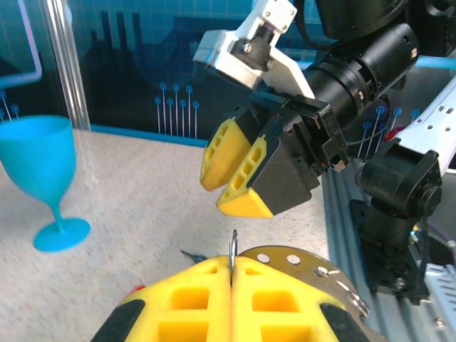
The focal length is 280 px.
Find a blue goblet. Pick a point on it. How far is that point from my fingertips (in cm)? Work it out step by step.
Where the fingertips would meet: pixel (231, 272), depth ≈ 9.3 cm
Blue goblet: pixel (37, 142), depth ≈ 30.2 cm
Forward = object depth - fingertip depth = 30.2 - 9.3 = 20.9 cm
Right of the fingertips ≈ -21.1 cm
Down from the fingertips ≈ -6.5 cm
Distance = sqrt(forward^2 + right^2 + down^2) = sqrt(20.9^2 + (-21.1)^2 + (-6.5)^2) = 30.4 cm
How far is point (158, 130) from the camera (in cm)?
79.8
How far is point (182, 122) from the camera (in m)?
0.768
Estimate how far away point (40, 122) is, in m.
0.358
